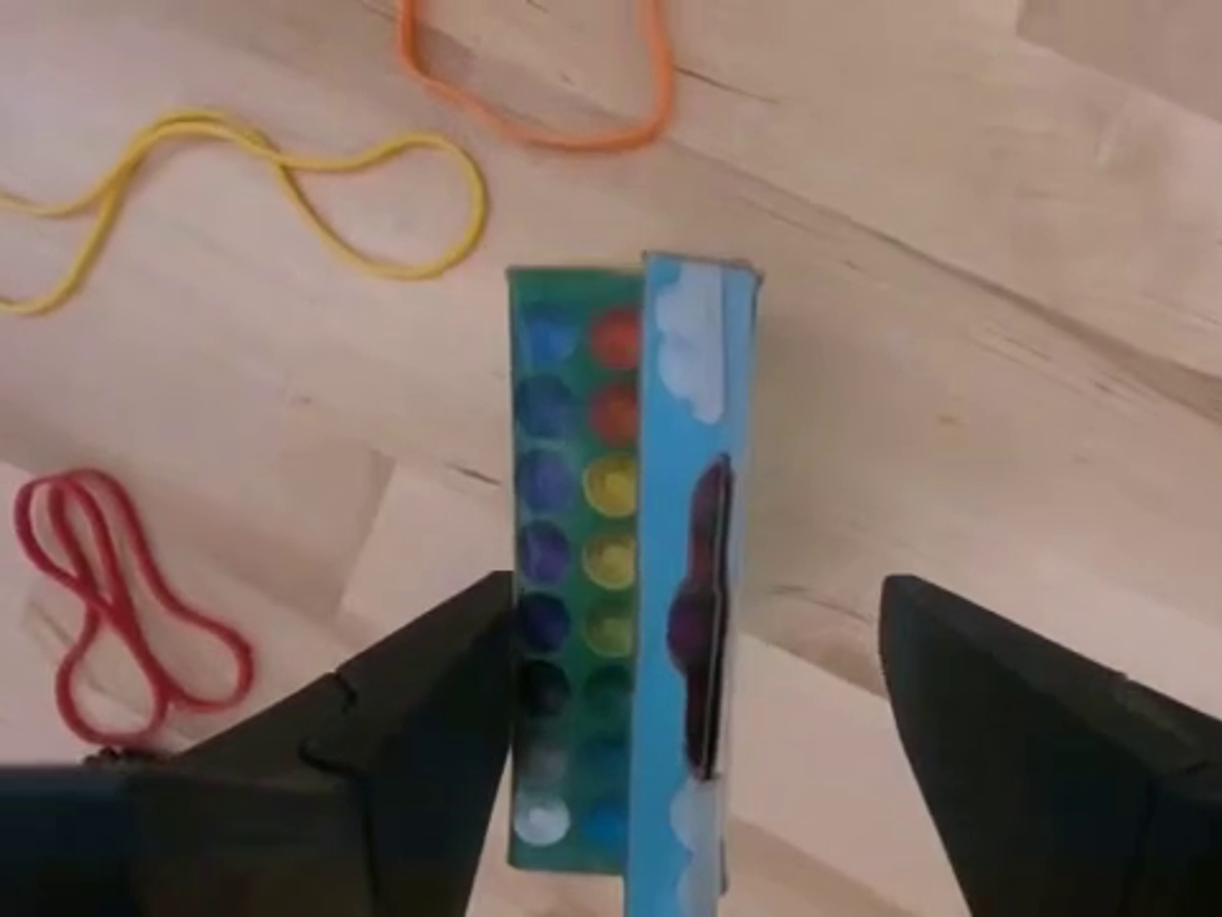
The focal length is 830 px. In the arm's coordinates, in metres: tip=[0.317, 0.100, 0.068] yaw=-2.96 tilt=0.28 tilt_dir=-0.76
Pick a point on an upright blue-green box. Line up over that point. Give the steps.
Upright blue-green box: at (609, 510)
Where the gripper would land: (719, 602)
Offset right in the image ≈ -0.010 m
Offset up in the image ≈ 0.015 m
Image right, in the arm's axes = (cos(yaw), sin(yaw)) = (cos(-2.96), sin(-2.96)) = (-0.984, -0.181)
Image up, in the arm's axes = (-sin(yaw), cos(yaw)) = (0.181, -0.984)
Move = offset right · image right + offset up · image up = -0.010 · (-0.984, -0.181) + 0.015 · (0.181, -0.984) = (0.013, -0.013) m
New position = tip + move = (0.317, 0.100) + (0.013, -0.013) = (0.330, 0.087) m
Distance to move = √(0.013² + (-0.013)²) = 0.018 m
Lined up to begin with (within 0.02 m)? 0.018 < 0.02, so yes
